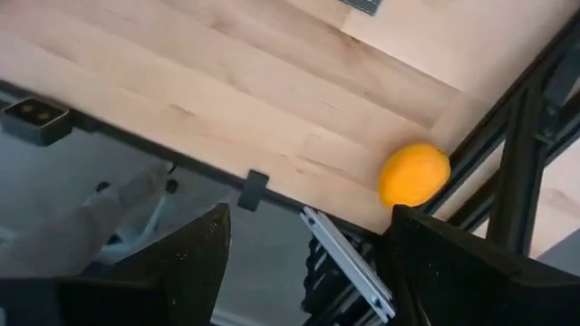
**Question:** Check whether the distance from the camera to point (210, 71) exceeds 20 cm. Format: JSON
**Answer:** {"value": true}

